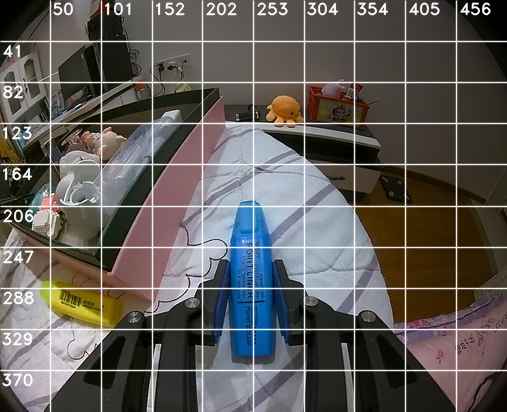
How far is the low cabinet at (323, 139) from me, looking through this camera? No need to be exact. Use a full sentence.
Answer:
Measured from the camera, the low cabinet at (323, 139) is 34 in away.
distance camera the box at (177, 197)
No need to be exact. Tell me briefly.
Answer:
The depth at the box at (177, 197) is 5 in.
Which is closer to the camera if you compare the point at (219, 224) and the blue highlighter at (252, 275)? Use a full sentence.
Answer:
Looking at the point at (219, 224) and the blue highlighter at (252, 275), the camera sits closer to the blue highlighter at (252, 275).
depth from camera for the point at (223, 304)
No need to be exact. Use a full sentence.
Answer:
Relative to the camera, the point at (223, 304) sits at a depth of 3 in.
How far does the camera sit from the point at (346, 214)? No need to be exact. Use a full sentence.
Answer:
Judging by eye, the point at (346, 214) is 6 in from the camera.
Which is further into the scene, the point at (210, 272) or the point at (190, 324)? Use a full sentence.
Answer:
Between the point at (210, 272) and the point at (190, 324), the greater distance from the camera belongs to the point at (210, 272).
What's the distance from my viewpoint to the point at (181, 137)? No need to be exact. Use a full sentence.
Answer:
In this image, the depth of the point at (181, 137) is roughly 5 in.
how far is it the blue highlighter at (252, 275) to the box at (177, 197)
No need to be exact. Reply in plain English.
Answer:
Straight-line distance, the blue highlighter at (252, 275) to the box at (177, 197): 3 in.
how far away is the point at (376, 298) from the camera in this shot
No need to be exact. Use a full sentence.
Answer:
The distance from the camera to the point at (376, 298) is 4 in.
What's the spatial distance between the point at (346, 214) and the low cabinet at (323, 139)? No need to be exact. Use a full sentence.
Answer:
The direct distance between the point at (346, 214) and the low cabinet at (323, 139) works out to 34 in.
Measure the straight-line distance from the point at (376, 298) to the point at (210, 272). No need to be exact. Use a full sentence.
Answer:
The direct distance between the point at (376, 298) and the point at (210, 272) works out to 4 in.
